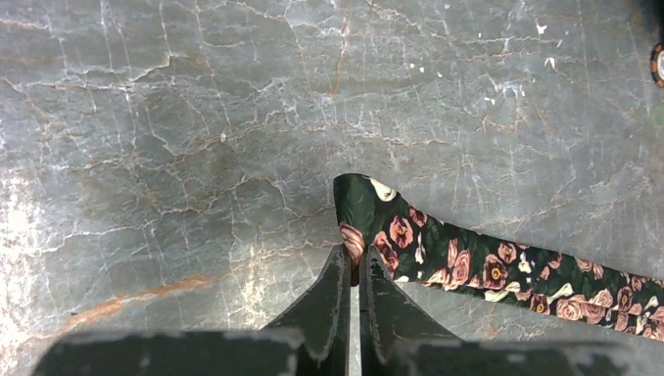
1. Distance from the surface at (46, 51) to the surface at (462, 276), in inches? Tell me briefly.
About 8.7 inches, straight-line.
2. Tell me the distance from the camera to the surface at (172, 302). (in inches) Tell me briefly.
Looks like 7.2 inches.
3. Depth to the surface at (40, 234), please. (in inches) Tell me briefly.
6.4 inches or so.
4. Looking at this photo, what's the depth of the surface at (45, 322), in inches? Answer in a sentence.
It's about 6.4 inches away.
